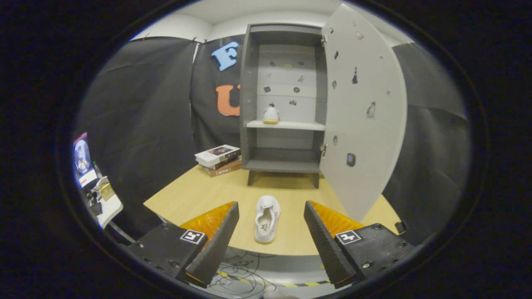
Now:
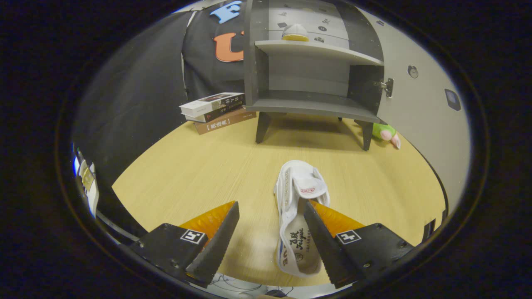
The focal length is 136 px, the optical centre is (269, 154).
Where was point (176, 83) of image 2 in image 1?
[185, 128]
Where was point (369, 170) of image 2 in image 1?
[314, 200]
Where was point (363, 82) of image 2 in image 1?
[320, 141]
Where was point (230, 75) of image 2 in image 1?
[229, 129]
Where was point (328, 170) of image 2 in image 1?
[287, 201]
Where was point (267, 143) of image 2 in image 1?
[254, 186]
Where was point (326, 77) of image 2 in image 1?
[296, 136]
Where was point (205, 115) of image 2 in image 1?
[215, 165]
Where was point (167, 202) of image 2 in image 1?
[199, 215]
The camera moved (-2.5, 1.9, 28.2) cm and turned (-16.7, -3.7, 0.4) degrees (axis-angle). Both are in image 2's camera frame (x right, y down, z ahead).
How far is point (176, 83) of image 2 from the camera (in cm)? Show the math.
Same point in image 1: (185, 128)
Lens distortion: too large to triangulate
Depth ≈ 60.7 cm
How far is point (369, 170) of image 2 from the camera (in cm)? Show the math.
Same point in image 1: (314, 200)
Lens distortion: too large to triangulate
Depth ≈ 28.2 cm
